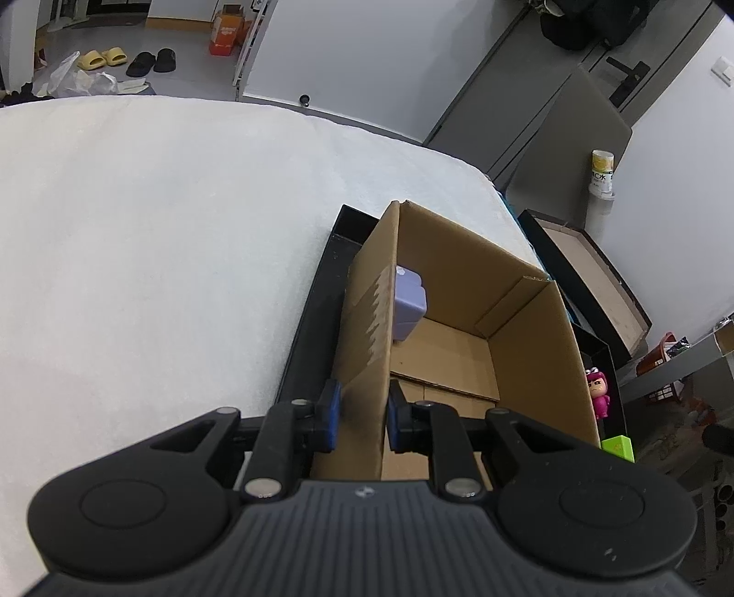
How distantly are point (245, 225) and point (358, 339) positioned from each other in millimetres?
159

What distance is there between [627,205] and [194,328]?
1.042 meters

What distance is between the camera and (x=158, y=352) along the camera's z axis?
182mm

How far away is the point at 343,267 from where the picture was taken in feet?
0.943

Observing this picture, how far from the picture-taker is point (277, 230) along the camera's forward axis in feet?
0.922

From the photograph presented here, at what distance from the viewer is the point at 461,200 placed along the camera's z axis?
46.5 cm

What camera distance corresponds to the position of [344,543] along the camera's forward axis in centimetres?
4.5

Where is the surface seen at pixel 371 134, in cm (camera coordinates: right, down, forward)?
(1.3, -26.1, 47.0)

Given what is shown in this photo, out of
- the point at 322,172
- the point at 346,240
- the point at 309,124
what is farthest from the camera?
the point at 309,124

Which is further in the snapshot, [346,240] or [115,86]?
[115,86]

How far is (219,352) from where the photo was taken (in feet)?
0.662

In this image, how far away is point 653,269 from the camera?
66.1cm

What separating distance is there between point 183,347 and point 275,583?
0.608 feet

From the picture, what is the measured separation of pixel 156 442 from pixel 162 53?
178.7cm

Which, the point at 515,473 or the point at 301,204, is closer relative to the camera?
the point at 515,473

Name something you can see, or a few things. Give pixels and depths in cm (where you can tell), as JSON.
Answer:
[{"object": "green block", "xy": [619, 447]}, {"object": "white bed", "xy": [160, 239], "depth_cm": 22.4}, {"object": "lilac cube", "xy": [408, 307], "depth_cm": 22.1}, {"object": "brown cardboard box", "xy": [459, 284], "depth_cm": 25.6}]

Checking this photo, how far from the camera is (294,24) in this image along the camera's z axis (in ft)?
2.950

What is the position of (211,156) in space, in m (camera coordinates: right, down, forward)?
(-0.152, -0.152, 0.296)
